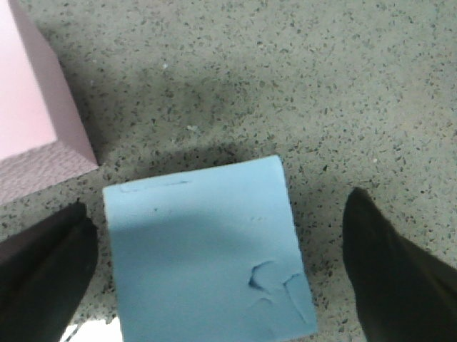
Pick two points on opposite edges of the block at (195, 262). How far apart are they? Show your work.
Actual span ≈ 6.0 cm
Edge pixels: (114, 277), (298, 245)
Apparent span = √((298 − 114)² + (277 − 245)²) = 187 px
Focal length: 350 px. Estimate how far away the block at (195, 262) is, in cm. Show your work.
Depth = focal length × actual span / apparent span = 350 × 6.0 / 187 = 11.2 cm
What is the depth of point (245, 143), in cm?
18.3
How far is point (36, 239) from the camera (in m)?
0.072
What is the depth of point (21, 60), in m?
0.116
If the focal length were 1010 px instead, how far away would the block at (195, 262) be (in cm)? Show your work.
Depth = focal length × actual span / apparent span = 1010 × 6.0 / 187 = 32.4 cm
